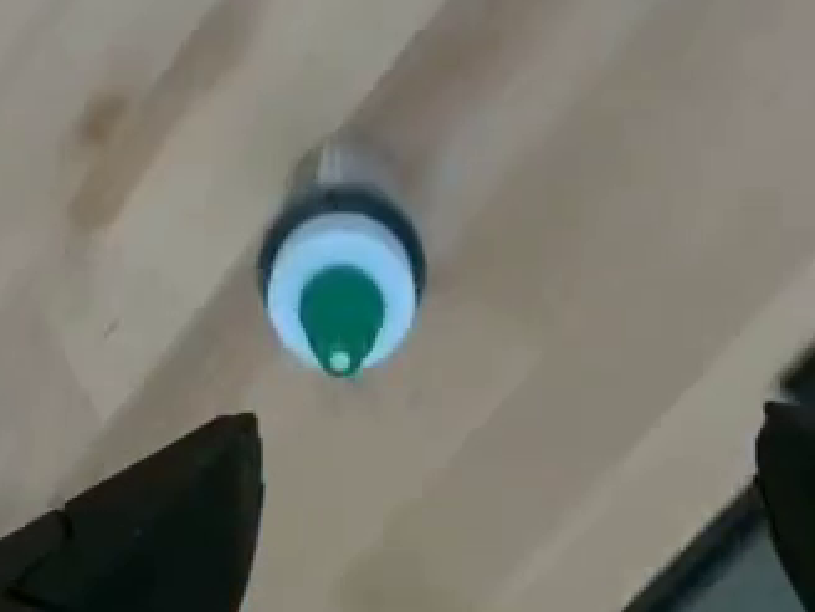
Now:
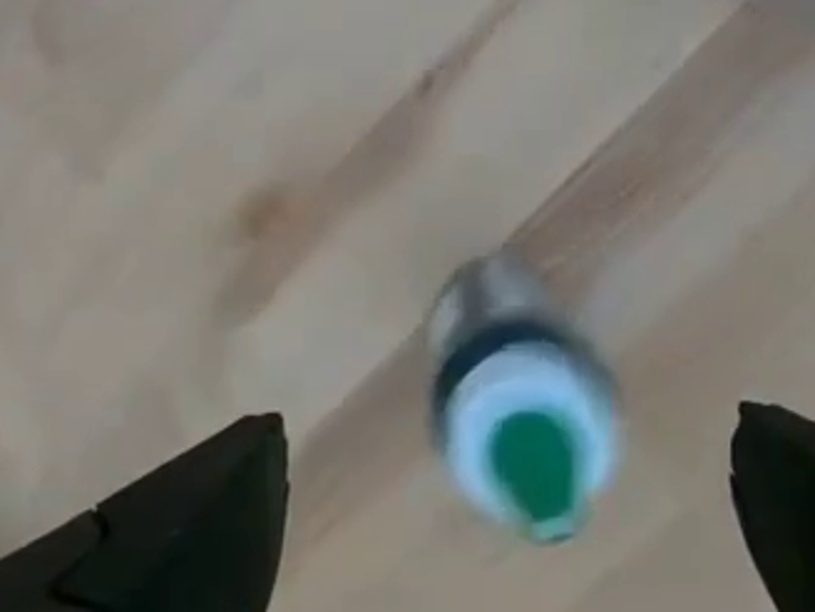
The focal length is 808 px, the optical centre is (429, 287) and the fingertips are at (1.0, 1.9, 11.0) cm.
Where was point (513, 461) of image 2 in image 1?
[314, 308]
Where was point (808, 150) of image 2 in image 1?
[618, 15]
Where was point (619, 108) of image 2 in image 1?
out of view
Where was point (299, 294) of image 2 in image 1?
[153, 194]
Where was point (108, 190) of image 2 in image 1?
out of view
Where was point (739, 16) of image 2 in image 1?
out of view
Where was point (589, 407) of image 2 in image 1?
[396, 261]
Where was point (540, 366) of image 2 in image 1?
[349, 228]
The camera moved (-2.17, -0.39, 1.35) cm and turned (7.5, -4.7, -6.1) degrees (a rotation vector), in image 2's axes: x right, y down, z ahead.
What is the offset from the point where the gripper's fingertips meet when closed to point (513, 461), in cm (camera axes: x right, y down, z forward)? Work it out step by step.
Match in image 1: (314, 308)
Lens distortion: small
With the camera's turn undone = (314, 308) rotated by (-7.5, 4.7, 6.1) degrees = (373, 405)
Parallax in x = 373 - 513 = -140 px
Pixels from centre = 373 - 429 = -56 px
Depth = (focal length * move right - pixels from centre * move ahead) / parallax = (808 * (-2.17) - (-56) * 1.35) / (-140) = (-1753.36 - (-75.6)) / (-140) = -1677.76 / (-140) = 12.0 cm
Right of the camera = (x - centre x) * depth / focal length = (513 - 429) * 12.0 / 808 = 1.2 cm
Down from the camera = (y - centre y) * depth / focal length = (461 - 287) * 12.0 / 808 = 2.6 cm
From the fingertips = (right, down, depth) - fingertips = (1.2, 2.6, 12.0) - (1.0, 1.9, 11.0) = (0.2, 0.7, 1.0) cm
Between the fingers? maybe
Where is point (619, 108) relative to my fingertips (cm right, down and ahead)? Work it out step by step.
Match in image 1: out of view, so can't triangulate
Depth by eye: about 21.1 cm
Right of the camera = (x - centre x) * depth / focal length = (619 - 429) * 21.1 / 808 = 5.0 cm
Down from the camera = (y - centre y) * depth / focal length = (108 - 287) * 21.1 / 808 = -4.7 cm
From the fingertips = (right, down, depth) - fingertips = (5.0, -4.7, 21.1) - (1.0, 1.9, 11.0) = (4.0, -6.6, 10.1) cm
Between the fingers? no
